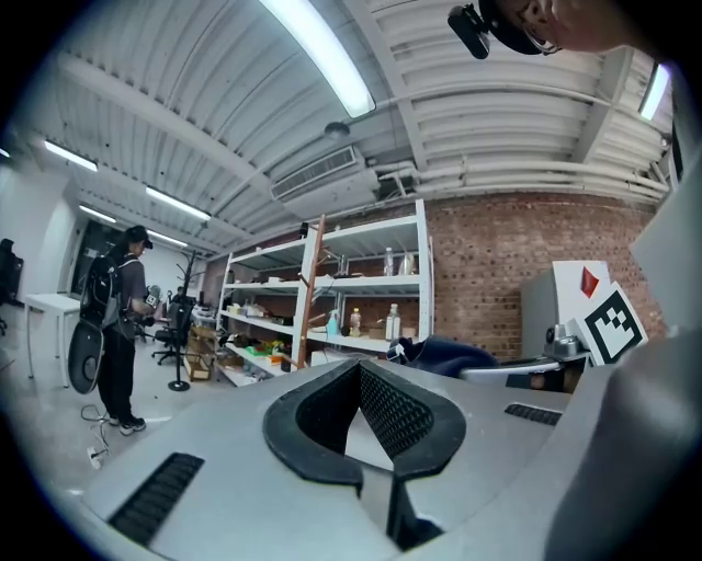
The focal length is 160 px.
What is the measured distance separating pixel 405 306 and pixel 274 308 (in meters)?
1.926

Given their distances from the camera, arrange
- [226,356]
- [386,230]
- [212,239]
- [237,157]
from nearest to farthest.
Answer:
[386,230] < [237,157] < [226,356] < [212,239]

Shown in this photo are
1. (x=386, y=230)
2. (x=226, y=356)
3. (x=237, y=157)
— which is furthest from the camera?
(x=226, y=356)

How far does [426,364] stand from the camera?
0.183 m

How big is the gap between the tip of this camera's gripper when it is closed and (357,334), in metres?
1.101

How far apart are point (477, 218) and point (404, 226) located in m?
1.004

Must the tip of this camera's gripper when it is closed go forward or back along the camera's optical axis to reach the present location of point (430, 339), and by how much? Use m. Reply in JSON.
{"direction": "forward", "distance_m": 0.085}

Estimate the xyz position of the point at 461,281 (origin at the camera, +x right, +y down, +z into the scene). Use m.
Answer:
(1.017, 0.016, 1.418)

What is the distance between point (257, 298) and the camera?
2.669m

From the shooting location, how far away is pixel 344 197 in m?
1.881

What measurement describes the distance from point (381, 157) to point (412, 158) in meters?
0.358

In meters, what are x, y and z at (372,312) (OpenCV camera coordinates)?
(0.194, 0.359, 1.740)

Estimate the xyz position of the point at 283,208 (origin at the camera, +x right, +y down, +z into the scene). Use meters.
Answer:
(-1.232, -1.236, 2.635)

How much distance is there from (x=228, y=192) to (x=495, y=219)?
3.661m

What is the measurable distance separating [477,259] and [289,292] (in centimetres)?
215.7

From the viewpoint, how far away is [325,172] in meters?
1.549

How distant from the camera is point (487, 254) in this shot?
1338 mm

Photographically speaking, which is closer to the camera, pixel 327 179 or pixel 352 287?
pixel 352 287

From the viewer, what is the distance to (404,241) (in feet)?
4.536

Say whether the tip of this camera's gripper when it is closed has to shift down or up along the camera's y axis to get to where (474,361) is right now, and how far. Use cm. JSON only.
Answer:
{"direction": "down", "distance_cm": 4.0}

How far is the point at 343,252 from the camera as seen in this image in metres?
1.800

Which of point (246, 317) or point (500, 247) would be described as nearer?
point (500, 247)

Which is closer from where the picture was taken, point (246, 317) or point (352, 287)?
point (352, 287)

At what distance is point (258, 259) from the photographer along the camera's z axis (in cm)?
214.8

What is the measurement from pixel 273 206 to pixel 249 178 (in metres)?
0.966

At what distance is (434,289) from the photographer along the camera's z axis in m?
1.519

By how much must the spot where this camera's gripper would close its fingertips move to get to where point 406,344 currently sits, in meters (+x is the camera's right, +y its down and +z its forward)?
(0.070, 0.044, 0.122)
